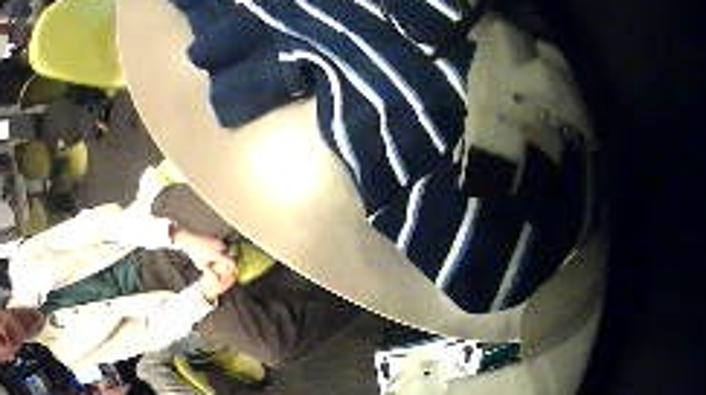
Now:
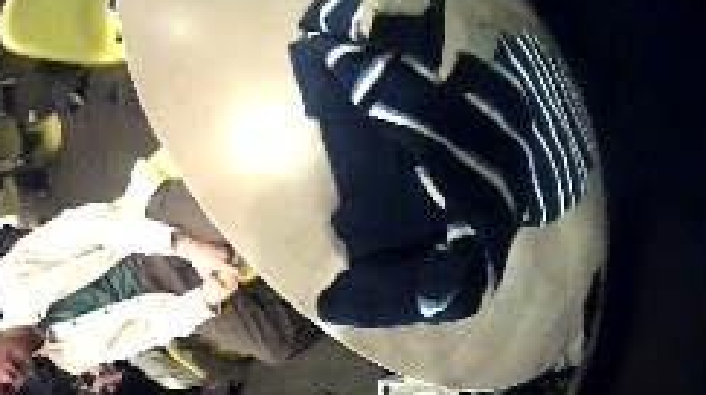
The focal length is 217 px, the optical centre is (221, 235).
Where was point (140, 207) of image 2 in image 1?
[146, 206]
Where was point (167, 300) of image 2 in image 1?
[167, 298]
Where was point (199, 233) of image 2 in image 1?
[197, 227]
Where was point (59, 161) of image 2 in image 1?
[85, 184]
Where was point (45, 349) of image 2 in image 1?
[44, 335]
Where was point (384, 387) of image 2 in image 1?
[385, 366]
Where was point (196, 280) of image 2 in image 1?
[194, 274]
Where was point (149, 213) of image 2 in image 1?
[153, 211]
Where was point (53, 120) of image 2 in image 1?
[80, 146]
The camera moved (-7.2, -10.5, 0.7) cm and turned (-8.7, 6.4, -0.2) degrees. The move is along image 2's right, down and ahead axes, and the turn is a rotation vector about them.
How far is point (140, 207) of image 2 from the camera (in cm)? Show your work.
Same point in image 1: (146, 206)
Lens distortion: small
Without the rotation = (146, 206) rotated by (8.7, -6.4, 0.2) degrees = (115, 169)
Shift in y = 169 - 207 = -38 px
Pixels from centre = 169 - 235 = -66 px
Depth = (focal length × move down - pixels from centre × move ahead) / shift = (217 × (-10.5) - (-66) × 0.7) / (-38) = (-2278.5 - (-46.2)) / (-38) = -2232.3 / (-38) = 58.7 cm
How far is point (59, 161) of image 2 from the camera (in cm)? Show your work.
Same point in image 1: (85, 184)
Lens distortion: too large to triangulate
Estimated depth ≈ 209.4 cm
